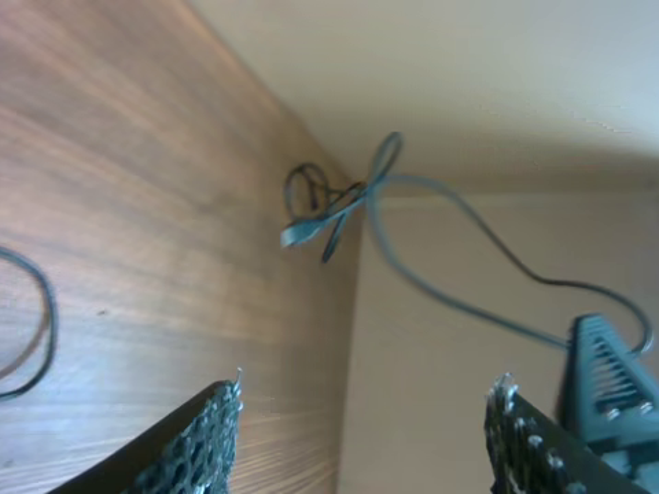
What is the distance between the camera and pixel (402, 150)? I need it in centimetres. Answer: roughly 85.7 centimeters
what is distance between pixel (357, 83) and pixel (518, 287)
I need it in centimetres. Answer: roughly 54.4 centimeters
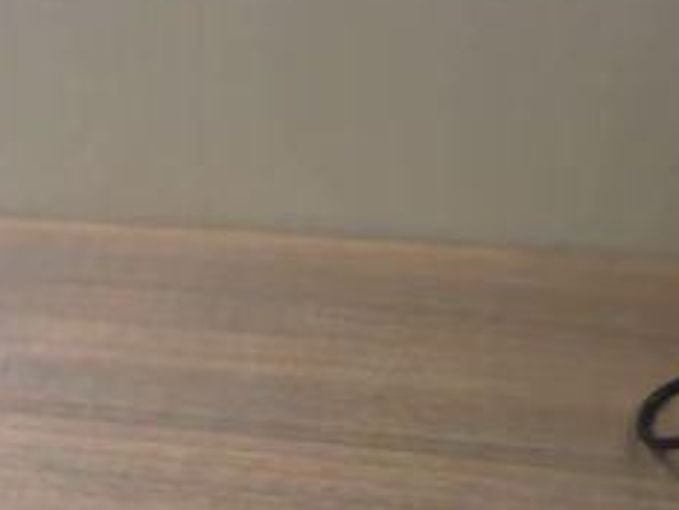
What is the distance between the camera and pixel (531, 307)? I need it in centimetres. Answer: roughly 55.1 centimeters
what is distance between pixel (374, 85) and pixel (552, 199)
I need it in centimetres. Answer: roughly 13.7 centimeters
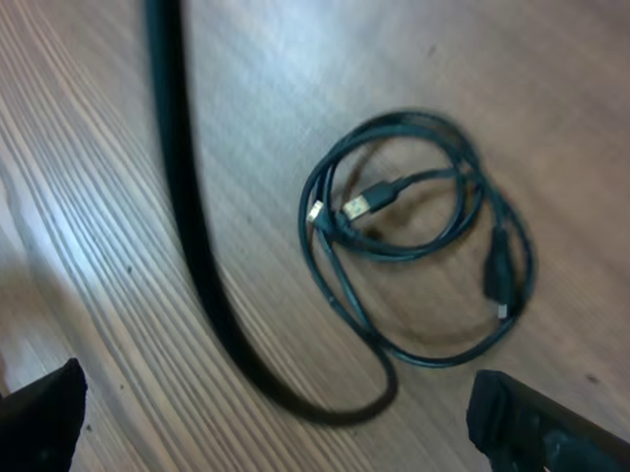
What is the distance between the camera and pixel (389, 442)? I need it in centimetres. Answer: roughly 26.7 centimeters
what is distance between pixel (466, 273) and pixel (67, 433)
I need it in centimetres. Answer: roughly 23.4 centimeters
